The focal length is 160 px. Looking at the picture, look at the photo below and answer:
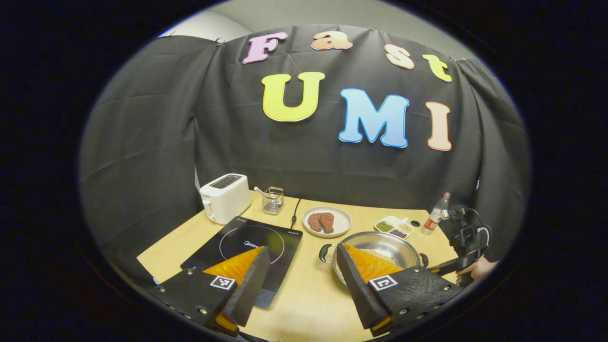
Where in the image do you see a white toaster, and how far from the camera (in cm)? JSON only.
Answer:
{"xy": [224, 204], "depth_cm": 53.2}

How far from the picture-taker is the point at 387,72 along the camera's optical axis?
22.15 inches

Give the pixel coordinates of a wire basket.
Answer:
(273,199)

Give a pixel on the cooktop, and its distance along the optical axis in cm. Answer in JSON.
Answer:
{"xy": [247, 244], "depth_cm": 41.0}

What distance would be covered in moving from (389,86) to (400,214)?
78.6cm

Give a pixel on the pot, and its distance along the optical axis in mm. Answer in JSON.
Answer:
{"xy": [397, 244], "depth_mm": 412}

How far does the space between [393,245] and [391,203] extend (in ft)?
1.343

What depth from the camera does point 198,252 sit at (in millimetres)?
317

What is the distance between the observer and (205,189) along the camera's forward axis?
0.525 meters

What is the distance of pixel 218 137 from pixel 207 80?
0.536 m

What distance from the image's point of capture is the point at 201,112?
82.0cm

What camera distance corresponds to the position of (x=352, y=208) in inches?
30.02

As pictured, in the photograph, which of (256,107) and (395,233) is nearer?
(395,233)

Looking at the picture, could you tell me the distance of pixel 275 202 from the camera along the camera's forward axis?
2.222ft

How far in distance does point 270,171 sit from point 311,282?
2.217 feet

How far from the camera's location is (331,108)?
69.2cm

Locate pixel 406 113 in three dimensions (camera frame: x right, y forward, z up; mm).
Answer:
(539, 615, 349)

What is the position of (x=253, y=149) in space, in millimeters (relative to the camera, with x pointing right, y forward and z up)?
(-293, 833, 141)

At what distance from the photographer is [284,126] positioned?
0.762 m

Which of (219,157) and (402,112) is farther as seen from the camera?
(219,157)

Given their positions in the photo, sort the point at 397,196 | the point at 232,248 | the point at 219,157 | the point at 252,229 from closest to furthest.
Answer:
the point at 232,248 < the point at 252,229 < the point at 397,196 < the point at 219,157
